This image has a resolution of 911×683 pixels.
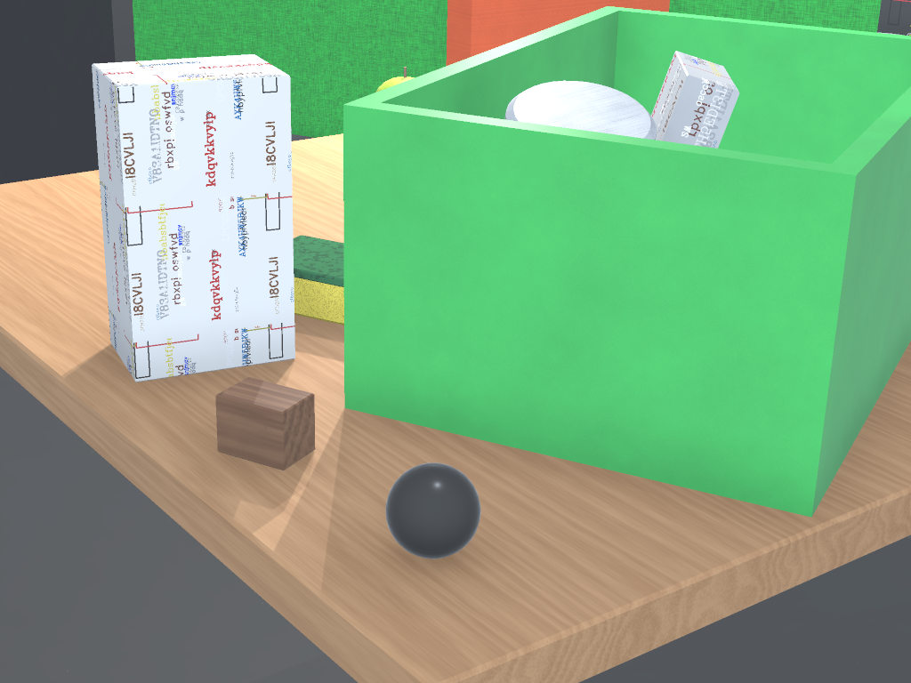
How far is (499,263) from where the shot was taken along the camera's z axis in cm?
73.6

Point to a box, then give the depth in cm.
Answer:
(197, 212), 81.4 cm

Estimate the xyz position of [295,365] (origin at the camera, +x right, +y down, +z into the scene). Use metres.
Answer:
(-0.094, 0.014, 0.864)

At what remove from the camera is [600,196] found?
0.699 m

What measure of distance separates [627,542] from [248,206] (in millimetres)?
299

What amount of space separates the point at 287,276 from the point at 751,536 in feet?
1.037

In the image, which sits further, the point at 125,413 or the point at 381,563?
the point at 125,413

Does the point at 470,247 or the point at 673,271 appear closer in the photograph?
the point at 673,271

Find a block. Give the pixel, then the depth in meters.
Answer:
[265,422], 0.732 meters

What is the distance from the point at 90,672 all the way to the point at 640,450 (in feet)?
3.542

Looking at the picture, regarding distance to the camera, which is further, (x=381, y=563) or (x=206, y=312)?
(x=206, y=312)

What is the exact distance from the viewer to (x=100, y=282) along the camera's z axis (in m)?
0.989

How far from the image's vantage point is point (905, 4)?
4.131ft

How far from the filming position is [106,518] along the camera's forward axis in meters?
1.964

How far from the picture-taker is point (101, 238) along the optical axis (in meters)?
1.077

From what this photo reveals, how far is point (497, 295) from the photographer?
74.2cm

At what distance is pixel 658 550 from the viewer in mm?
671

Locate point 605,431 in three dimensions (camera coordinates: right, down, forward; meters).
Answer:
(0.076, 0.046, 0.740)

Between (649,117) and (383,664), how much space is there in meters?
0.367
